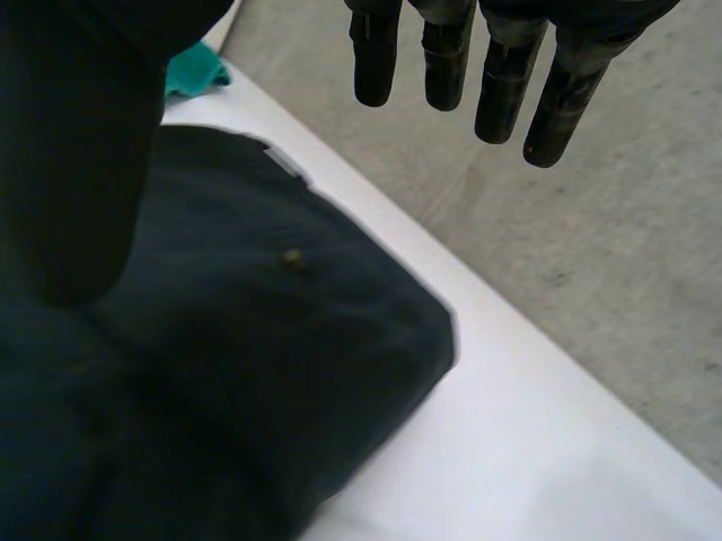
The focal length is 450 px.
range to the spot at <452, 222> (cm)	69
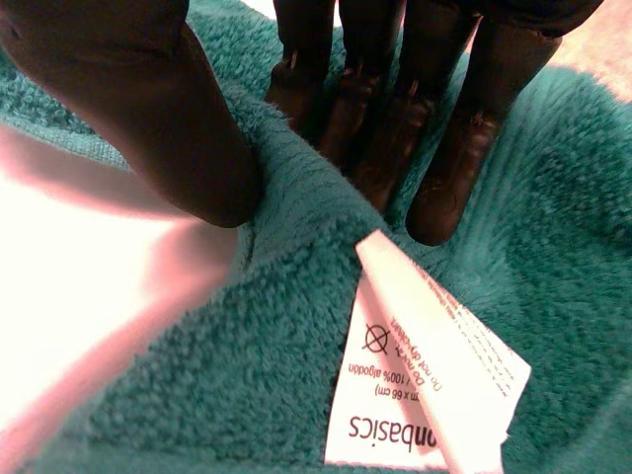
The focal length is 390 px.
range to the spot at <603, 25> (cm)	46
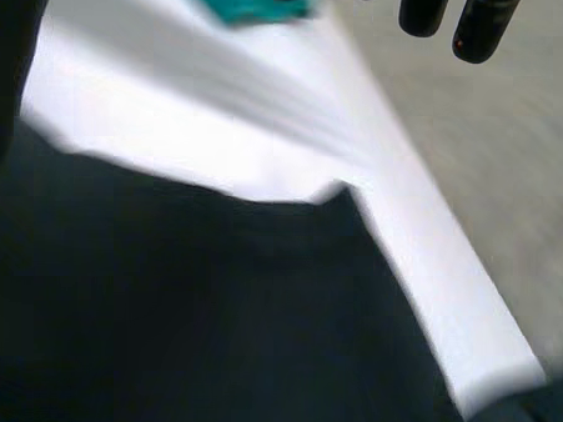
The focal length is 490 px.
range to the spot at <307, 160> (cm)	41
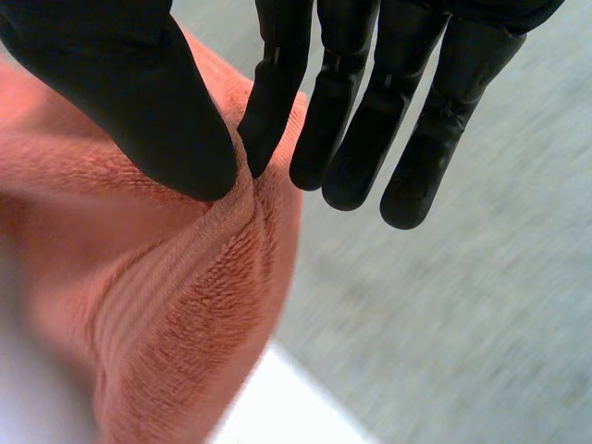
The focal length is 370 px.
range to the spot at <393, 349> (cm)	56
